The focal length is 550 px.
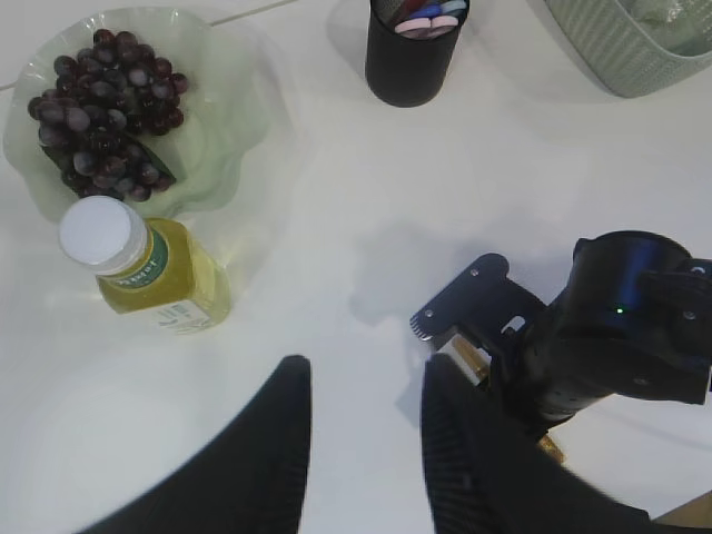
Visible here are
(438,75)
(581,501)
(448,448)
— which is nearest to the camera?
(581,501)

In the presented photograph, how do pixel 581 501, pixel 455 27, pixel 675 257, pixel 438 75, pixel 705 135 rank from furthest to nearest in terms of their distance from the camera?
pixel 705 135 > pixel 438 75 > pixel 455 27 > pixel 675 257 > pixel 581 501

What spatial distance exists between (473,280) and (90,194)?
0.32m

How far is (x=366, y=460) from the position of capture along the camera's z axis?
45.2cm

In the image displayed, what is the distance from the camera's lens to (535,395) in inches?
13.42

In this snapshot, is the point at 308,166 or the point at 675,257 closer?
the point at 675,257

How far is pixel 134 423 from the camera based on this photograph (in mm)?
456

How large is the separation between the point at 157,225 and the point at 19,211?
0.23m

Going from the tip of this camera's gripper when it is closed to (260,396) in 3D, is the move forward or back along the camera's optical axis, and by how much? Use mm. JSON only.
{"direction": "back", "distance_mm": 23}

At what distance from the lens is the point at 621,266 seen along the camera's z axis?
255mm

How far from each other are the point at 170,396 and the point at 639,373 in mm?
361

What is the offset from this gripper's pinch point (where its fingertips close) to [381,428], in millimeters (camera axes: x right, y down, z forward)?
(19, 119, 338)

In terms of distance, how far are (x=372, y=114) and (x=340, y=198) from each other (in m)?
0.09

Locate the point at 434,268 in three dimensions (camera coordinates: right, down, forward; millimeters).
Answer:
(71, 18, 497)

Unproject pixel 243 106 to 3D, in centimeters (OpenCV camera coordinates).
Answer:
(-10.3, -13.0, 50.3)

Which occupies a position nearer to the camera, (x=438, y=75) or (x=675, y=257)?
(x=675, y=257)

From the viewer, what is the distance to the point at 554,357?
0.29 meters

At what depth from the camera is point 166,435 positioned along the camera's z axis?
454 mm

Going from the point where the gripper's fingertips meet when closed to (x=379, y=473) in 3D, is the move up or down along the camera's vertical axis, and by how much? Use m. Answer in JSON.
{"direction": "down", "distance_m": 0.152}

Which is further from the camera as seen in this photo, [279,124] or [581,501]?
[279,124]

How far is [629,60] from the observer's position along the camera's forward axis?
1.638ft

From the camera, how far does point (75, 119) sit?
1.395 ft

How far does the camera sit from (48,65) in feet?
1.61

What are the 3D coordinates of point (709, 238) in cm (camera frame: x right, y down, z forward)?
(32.7, -0.9, 51.3)

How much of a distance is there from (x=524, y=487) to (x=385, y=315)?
414 mm

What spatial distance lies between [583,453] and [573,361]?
23.3 centimetres

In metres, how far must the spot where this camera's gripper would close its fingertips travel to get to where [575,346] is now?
0.18
